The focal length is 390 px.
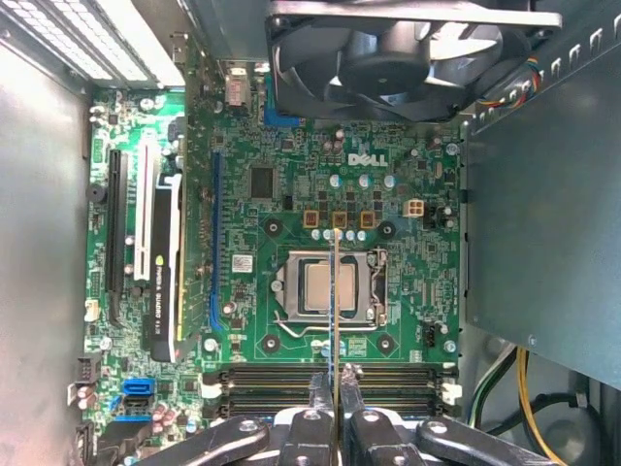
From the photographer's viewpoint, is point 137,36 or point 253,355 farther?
point 253,355

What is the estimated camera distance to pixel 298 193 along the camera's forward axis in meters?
0.254

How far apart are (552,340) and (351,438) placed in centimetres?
12.5

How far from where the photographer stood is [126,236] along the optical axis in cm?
23.9

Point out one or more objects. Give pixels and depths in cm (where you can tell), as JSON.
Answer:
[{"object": "case fan", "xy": [408, 49], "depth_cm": 14.3}, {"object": "CPU socket", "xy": [324, 286]}, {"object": "expansion card", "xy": [161, 261], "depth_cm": 17.9}]

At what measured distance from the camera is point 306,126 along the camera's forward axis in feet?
0.837

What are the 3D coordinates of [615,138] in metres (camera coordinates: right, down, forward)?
(0.116, -0.038, 0.144)

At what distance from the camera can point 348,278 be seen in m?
0.248

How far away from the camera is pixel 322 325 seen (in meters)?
0.251

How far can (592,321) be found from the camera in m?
0.153

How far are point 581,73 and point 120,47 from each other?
0.219m

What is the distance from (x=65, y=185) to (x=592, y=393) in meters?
0.378

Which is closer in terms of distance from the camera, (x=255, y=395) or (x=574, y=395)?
(x=255, y=395)

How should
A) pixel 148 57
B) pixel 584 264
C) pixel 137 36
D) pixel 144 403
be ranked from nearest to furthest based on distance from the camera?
pixel 584 264, pixel 137 36, pixel 148 57, pixel 144 403

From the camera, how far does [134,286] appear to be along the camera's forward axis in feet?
0.797

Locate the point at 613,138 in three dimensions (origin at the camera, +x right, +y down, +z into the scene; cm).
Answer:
(11.6, -3.8, 14.5)

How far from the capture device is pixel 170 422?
234 mm

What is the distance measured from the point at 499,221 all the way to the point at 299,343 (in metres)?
0.144
